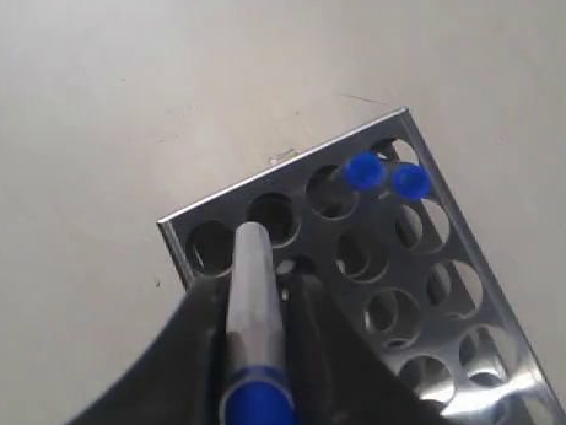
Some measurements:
Which is the more distant of the point at (431, 221) and the point at (193, 101)?
(A) the point at (193, 101)
(B) the point at (431, 221)
=> A
From where this photo was taken, how far away is the point at (333, 205)?
(A) 23.3 centimeters
(B) 34.6 centimeters
=> A
Is the point at (383, 377) farther from the camera than the point at (158, 75)?
(A) No
(B) Yes
=> A
How far into the scene is the point at (555, 332), counting from the camera?
(A) 7.2 centimeters
(B) 32.1 centimeters
(C) 15.2 centimeters
(D) 67.4 centimeters
=> B
Estimate how far from the lens the point at (154, 91) is.
(A) 32.0 centimeters
(B) 108.7 centimeters
(C) 17.3 centimeters
(D) 58.9 centimeters
=> A
How distant is the point at (333, 205) from the point at (431, 221)?
(A) 3.8 centimeters
(B) 7.5 centimeters
=> A
